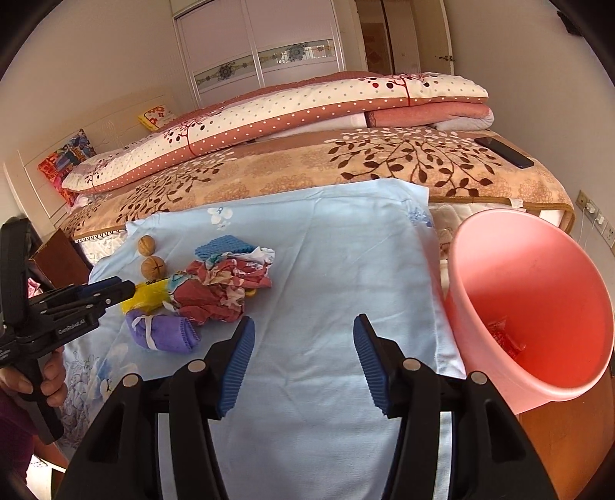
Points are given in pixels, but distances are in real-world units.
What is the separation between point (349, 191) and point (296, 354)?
0.233 meters

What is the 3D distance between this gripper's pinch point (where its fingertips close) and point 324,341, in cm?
6.2

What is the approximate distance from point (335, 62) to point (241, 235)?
2.457 metres

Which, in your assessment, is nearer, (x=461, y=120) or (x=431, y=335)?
(x=431, y=335)

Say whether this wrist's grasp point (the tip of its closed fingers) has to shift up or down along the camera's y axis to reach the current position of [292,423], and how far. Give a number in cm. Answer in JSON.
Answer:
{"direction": "down", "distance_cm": 7.6}

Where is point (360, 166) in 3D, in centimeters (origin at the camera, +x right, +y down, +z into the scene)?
(9.5, -16.3, 37.8)

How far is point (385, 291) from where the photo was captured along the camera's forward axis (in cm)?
20.6

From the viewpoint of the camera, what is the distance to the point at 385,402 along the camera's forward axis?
2.64 inches

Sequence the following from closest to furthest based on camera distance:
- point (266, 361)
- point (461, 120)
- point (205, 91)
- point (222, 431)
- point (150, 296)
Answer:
point (222, 431), point (266, 361), point (150, 296), point (461, 120), point (205, 91)

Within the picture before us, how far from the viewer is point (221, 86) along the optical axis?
2.034 m

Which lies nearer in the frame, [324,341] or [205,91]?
[324,341]

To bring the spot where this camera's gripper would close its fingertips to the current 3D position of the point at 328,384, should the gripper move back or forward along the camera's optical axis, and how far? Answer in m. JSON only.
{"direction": "forward", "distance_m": 0.026}

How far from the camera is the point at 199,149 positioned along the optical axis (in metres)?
0.589

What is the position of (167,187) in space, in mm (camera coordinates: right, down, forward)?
(-355, -190, 512)

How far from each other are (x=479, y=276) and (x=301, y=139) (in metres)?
0.476

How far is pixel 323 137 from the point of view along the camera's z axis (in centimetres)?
49.6

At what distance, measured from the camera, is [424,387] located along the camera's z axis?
0.207 feet

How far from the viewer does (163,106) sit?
1.455m

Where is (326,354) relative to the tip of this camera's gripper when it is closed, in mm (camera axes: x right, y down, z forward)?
(15, 35, 45)

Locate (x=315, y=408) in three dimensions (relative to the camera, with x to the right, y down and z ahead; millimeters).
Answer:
(7, 103, 143)

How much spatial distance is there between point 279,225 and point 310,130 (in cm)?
37.6

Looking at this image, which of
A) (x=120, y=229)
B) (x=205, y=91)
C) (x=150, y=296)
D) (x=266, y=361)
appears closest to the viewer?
(x=266, y=361)

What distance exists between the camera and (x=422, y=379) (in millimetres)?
67

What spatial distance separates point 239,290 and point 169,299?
7.3cm

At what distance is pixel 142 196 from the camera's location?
0.529 m

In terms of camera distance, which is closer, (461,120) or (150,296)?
(150,296)

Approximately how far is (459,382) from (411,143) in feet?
1.538
